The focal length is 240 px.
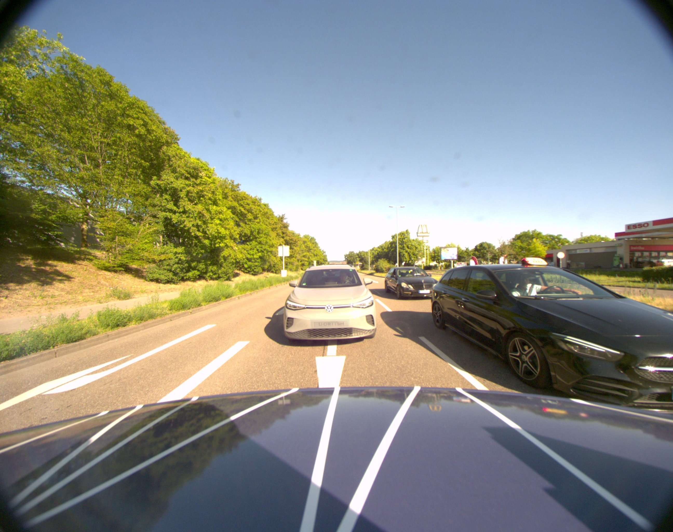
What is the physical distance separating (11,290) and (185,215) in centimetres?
735

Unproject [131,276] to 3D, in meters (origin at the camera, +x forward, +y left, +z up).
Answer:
(13.87, 12.11, -0.45)

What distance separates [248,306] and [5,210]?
10.4 meters

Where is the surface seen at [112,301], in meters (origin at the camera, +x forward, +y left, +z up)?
(10.25, 9.78, -1.42)

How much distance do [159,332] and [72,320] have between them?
2.15 meters

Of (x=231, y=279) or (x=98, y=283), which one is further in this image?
(x=231, y=279)

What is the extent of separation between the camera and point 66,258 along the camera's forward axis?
1257 centimetres

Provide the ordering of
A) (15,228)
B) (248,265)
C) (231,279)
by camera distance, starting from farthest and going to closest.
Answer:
(248,265) > (231,279) > (15,228)

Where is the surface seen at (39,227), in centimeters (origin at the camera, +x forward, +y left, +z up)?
(1031, 1303, 178)

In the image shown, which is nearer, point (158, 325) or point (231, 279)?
point (158, 325)

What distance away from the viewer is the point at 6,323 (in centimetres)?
683

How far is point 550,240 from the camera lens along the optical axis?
2509 inches

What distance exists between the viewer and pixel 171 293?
1364 cm

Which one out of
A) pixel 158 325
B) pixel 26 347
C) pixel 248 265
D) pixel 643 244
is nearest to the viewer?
pixel 26 347

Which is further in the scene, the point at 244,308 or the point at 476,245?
the point at 476,245

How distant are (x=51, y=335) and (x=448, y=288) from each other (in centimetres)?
954

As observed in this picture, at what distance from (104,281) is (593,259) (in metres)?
60.1

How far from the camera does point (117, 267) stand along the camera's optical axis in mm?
13069

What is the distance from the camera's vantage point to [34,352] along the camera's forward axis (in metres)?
4.31

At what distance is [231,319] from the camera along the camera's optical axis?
26.9 ft

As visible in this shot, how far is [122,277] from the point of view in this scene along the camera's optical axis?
520 inches

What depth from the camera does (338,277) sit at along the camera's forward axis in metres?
5.96

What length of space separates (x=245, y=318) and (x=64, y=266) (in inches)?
427
